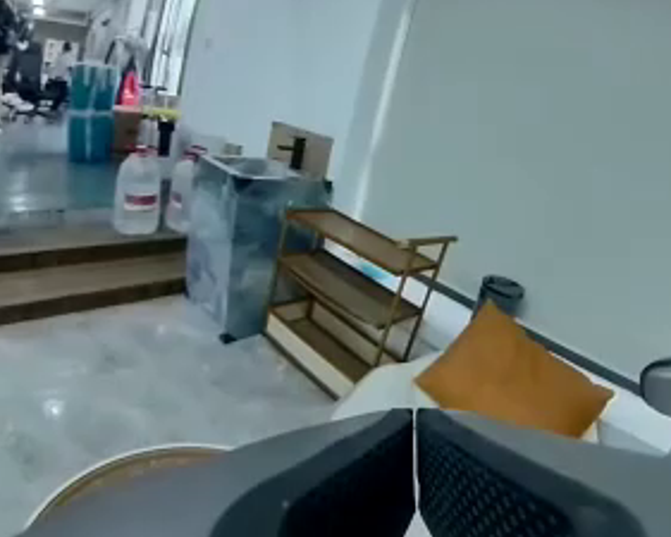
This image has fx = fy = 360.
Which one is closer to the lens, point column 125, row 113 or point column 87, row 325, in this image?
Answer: point column 87, row 325
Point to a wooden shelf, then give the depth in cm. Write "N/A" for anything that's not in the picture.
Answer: column 356, row 285, 155 centimeters
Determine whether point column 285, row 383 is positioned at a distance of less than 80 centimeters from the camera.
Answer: no
